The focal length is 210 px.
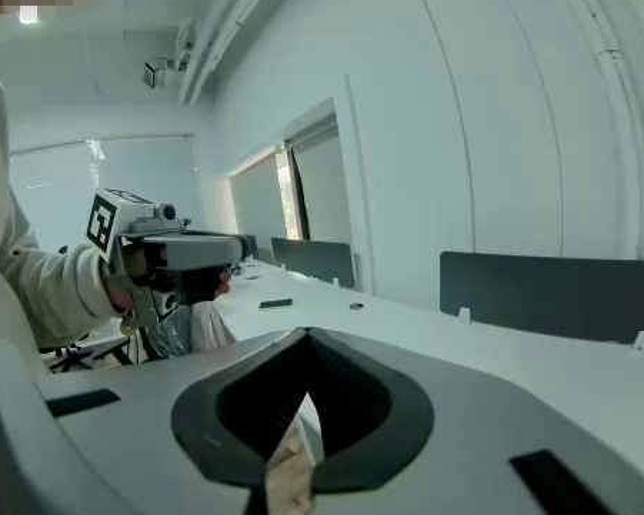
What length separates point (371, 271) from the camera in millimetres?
1087

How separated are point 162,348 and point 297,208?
1387 mm

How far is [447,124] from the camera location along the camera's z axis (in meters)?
0.636

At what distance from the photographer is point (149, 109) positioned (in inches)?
71.13

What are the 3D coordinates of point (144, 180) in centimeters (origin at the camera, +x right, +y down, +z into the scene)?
(-214.5, -87.1, 200.7)

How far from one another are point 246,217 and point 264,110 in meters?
1.376

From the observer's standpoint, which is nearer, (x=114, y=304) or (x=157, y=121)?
(x=114, y=304)

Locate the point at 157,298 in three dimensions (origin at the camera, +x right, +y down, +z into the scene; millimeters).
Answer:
(-186, 53, 209)

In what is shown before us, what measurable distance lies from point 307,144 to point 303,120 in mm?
266

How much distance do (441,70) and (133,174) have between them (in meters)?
3.037

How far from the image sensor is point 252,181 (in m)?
2.202

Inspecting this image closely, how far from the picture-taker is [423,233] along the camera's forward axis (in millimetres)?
845

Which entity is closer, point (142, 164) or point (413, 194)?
point (413, 194)

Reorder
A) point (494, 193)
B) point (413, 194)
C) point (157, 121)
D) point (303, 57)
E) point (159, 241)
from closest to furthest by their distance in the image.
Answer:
point (159, 241) → point (494, 193) → point (413, 194) → point (303, 57) → point (157, 121)

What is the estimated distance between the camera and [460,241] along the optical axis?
0.743 m

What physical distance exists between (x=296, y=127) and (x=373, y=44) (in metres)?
0.786

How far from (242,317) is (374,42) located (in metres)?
1.449

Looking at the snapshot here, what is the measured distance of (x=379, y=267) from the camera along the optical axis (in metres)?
1.061

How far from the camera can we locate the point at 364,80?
0.795 m

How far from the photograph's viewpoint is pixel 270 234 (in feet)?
6.981

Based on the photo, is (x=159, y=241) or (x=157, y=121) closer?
(x=159, y=241)

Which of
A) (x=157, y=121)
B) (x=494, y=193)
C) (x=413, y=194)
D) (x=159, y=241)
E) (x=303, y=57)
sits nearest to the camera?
(x=159, y=241)

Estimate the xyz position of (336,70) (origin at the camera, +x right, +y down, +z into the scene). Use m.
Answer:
(0.091, -0.979, 0.880)
